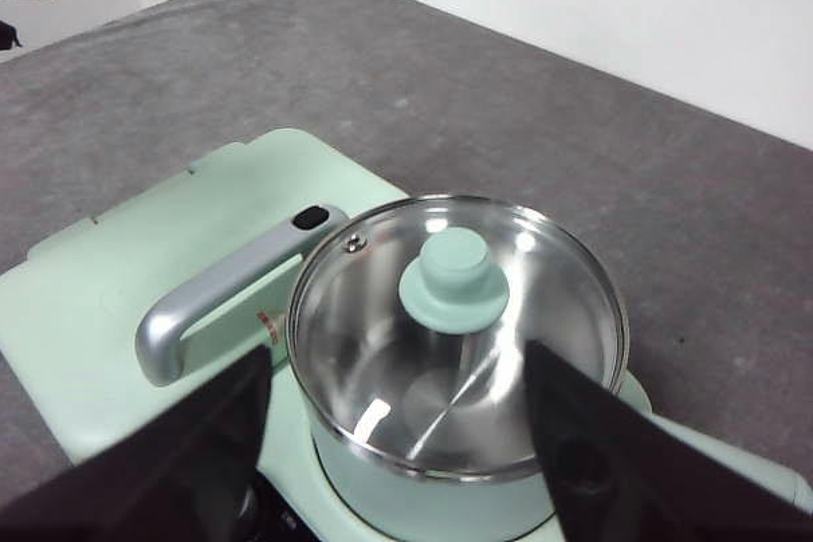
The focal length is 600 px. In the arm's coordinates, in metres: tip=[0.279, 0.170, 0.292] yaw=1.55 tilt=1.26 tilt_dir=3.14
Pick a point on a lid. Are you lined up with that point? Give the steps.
Lid: at (458, 333)
Where the gripper would land, going straight down: below the image
Gap right in the image: about 0.021 m
Gap up in the image: about 0.090 m
Image right, in the arm's axes = (cos(yaw), sin(yaw)) = (cos(1.55), sin(1.55)) = (0.021, 1.000)
Image up, in the arm's axes = (-sin(yaw), cos(yaw)) = (-1.000, 0.021)
Move = gap right * image right + gap up * image up = 0.021 * (0.021, 1.000) + 0.090 * (-1.000, 0.021) = (-0.090, 0.023) m
New position = tip + move = (0.279, 0.170) + (-0.090, 0.023) = (0.189, 0.193) m
Length of the move = sqrt((-0.090)^2 + 0.023^2) = 0.093 m
Lined up (within 0.02 m)? 0.093 >= 0.02, so no
